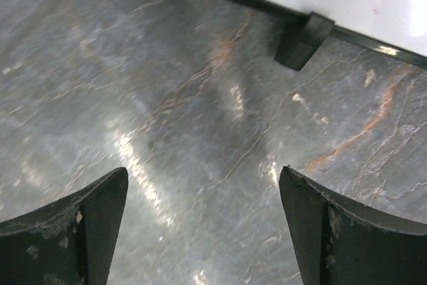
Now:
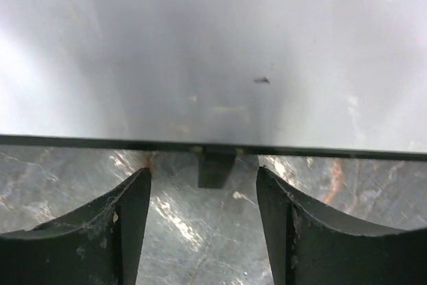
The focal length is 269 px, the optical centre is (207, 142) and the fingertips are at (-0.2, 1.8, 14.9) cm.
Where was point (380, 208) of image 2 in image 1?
[414, 145]
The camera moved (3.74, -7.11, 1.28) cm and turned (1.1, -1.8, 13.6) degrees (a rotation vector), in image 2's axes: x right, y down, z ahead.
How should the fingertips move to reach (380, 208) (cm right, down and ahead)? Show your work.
Match in image 1: (414, 145)
Lens distortion: small
Without the rotation = (414, 145) rotated by (-1.1, 1.8, -13.6) degrees = (423, 99)
Shift in y = 99 - 208 = -109 px
Pixels from centre = 99 - 142 = -43 px
Depth = (focal length * move down - pixels from centre * move ahead) / shift = (269 * (-7.11) - (-43) * 1.28) / (-109) = (-1912.59 - (-55.04)) / (-109) = -1857.55 / (-109) = 17.0 cm
Right of the camera: about 11.1 cm
Down from the camera: about 4.2 cm
Offset = (right, down, depth) - fingertips = (11.1, 4.2, 17.0) - (-0.2, 1.8, 14.9) = (11.3, 2.4, 2.1) cm
Would closing now pinch that exact spot? no
